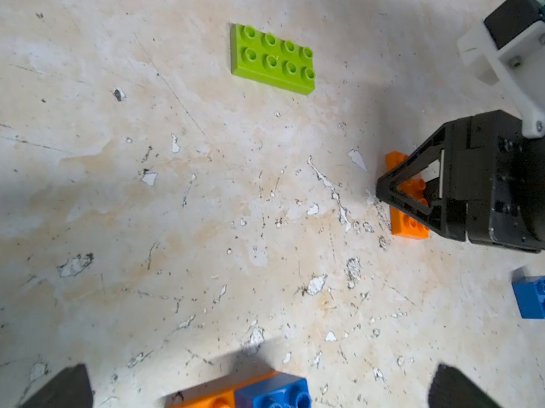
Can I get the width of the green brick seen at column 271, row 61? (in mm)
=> 33 mm
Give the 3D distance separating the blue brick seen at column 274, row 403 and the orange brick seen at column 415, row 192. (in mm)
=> 165 mm
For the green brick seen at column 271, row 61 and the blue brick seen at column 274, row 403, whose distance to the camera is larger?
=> the green brick
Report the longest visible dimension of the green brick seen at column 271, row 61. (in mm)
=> 62 mm
